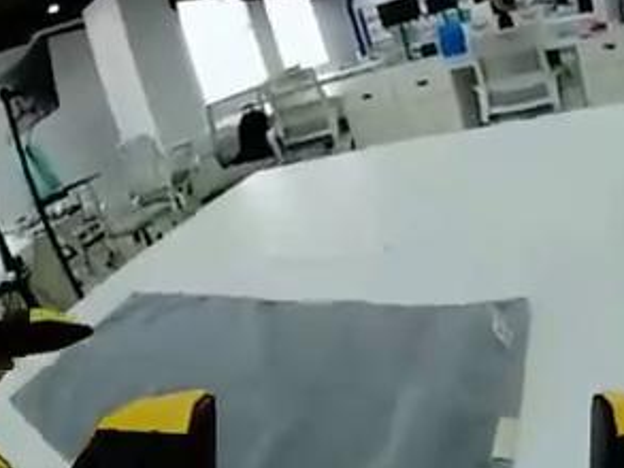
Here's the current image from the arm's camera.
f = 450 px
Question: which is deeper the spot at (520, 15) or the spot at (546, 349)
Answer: That's the spot at (520, 15).

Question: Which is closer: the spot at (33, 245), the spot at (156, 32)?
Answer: The nearer one is the spot at (33, 245).

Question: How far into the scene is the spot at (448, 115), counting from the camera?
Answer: I'd say 269 cm.

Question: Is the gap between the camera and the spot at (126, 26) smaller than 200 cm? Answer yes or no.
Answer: No.

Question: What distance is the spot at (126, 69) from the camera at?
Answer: Maybe 428 cm.

